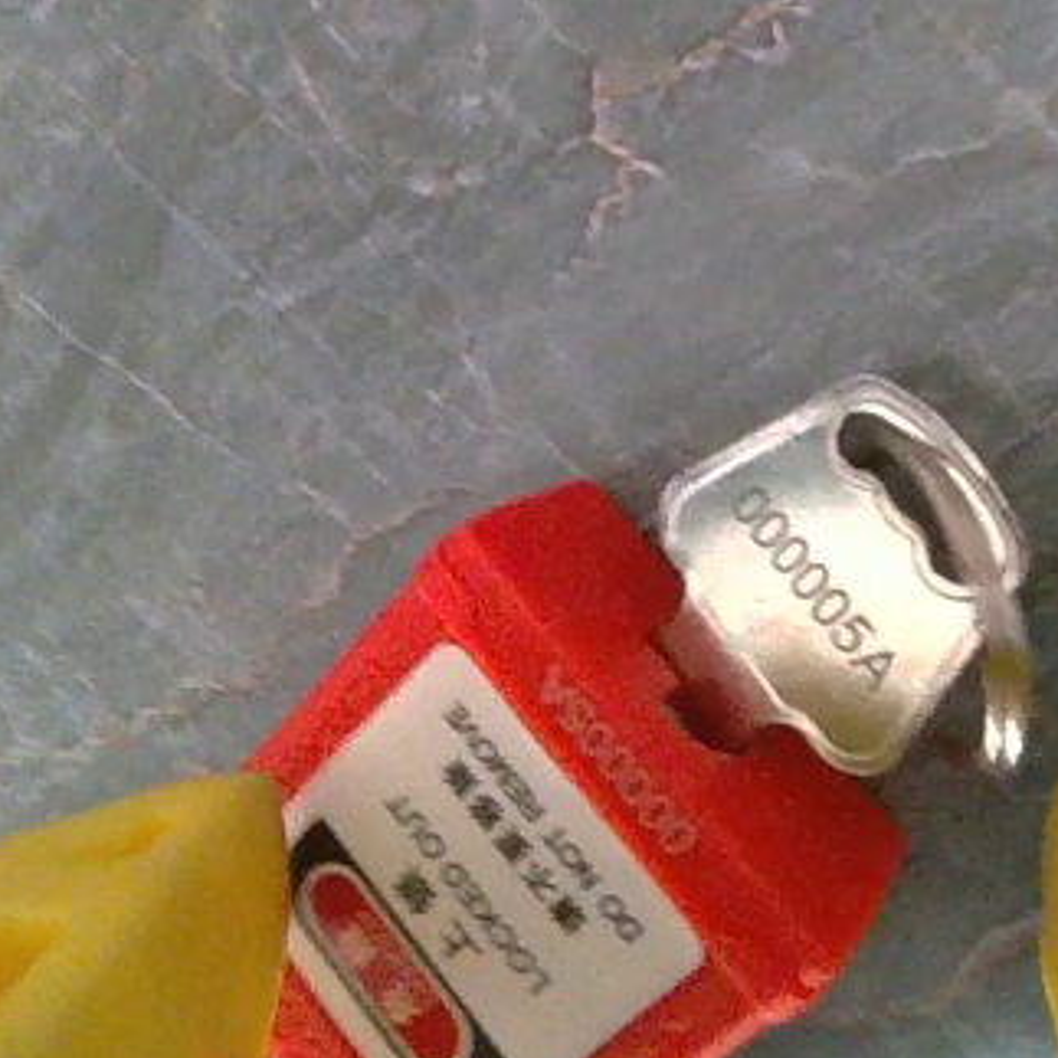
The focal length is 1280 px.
If the photo were mistakenly rotated 180 degrees and then flipped left-to-right, which side of centre would the key at (836, 578) be on, left or right? Format: JSON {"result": "right"}
Sliding a ruler held flat across the picture from its bottom edge upward, which of the key at (836, 578) or the padlock does the ruler reach first? Format: JSON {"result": "the padlock"}
Using the usual image convention with the origin at the top-left corner, which has a greater row index: the padlock or the key at (836, 578)? Format: JSON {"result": "the padlock"}
Does the left half of the photo contain less or more of the key at (836, 578) than the right half? Format: JSON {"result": "less"}
